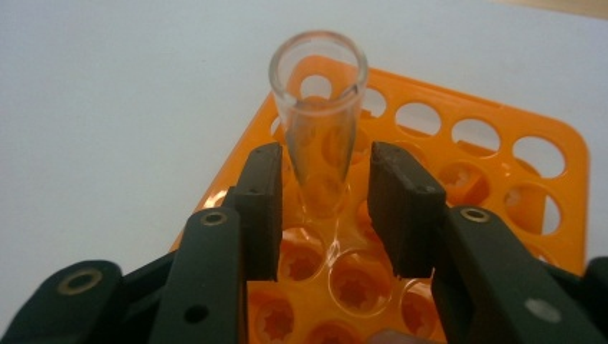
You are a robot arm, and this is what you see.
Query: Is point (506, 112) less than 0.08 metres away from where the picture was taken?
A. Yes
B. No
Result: B
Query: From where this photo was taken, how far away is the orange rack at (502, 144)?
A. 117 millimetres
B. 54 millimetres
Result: A
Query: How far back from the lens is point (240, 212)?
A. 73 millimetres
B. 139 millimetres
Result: A
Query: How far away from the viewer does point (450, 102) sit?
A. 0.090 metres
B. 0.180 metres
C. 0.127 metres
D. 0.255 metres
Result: C
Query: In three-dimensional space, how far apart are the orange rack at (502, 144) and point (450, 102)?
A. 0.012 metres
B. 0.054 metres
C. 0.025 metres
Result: C
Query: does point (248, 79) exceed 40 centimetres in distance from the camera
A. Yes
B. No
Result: B
